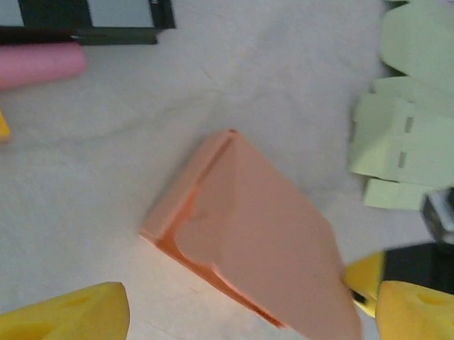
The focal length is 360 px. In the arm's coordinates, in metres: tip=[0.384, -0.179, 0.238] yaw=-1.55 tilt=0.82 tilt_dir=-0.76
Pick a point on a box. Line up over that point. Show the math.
Box: pixel (254, 247)
Going straight down, the gripper lands at: (76, 236)
Error right in the picture ~ 0.077 m
Error up in the picture ~ -0.003 m
Picture right, in the arm's axes = (cos(yaw), sin(yaw)) = (cos(-1.55), sin(-1.55)) = (0.021, -1.000)
Picture up, in the arm's axes = (-sin(yaw), cos(yaw)) = (1.000, 0.021)
Move = error right * picture right + error up * picture up = 0.077 * (0.021, -1.000) + (-0.003) * (1.000, 0.021) = (-0.001, -0.077) m
Goal = tip + move = (0.384, -0.179) + (-0.001, -0.077) = (0.383, -0.256) m
Length of the move = sqrt((-0.001)**2 + (-0.077)**2) = 0.077 m
Lined up before the move (within 0.02 m)? 0.077 >= 0.02, so no
